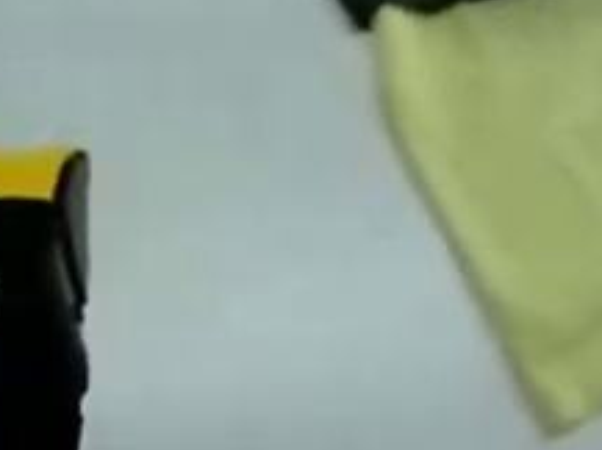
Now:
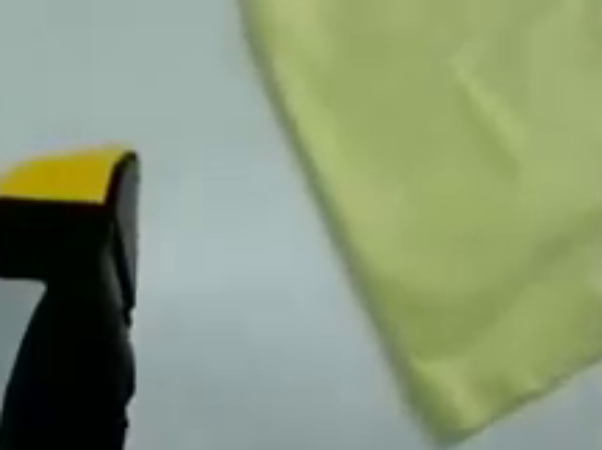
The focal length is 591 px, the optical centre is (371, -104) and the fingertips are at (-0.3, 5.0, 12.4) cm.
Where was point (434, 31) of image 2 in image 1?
[537, 109]
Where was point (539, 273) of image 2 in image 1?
out of view
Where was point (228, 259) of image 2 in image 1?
[366, 310]
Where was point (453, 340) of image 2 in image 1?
[558, 347]
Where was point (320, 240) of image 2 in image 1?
[457, 288]
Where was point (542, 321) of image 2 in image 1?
out of view
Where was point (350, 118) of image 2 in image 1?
[472, 190]
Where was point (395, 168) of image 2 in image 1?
[507, 225]
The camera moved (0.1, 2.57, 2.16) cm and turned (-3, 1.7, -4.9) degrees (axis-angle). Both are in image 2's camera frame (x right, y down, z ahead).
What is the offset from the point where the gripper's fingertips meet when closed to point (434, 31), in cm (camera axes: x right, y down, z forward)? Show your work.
In image 1: (537, 109)
Lens distortion: too large to triangulate
Depth ~ 29.0 cm
Right of the camera ~ 3.1 cm
Down from the camera ~ 6.8 cm
Offset = (right, down, depth) - fingertips = (3.1, 6.8, 29.0) - (-0.3, 5.0, 12.4) = (3.4, 1.8, 16.6) cm
Between the fingers? no
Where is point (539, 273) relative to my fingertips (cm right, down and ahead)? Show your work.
In image 1: out of view, so can't triangulate
Depth ~ 18.4 cm
Right of the camera ~ 6.4 cm
Down from the camera ~ 14.3 cm
Offset = (right, down, depth) - fingertips = (6.4, 14.3, 18.4) - (-0.3, 5.0, 12.4) = (6.7, 9.3, 6.0) cm
Between the fingers? no
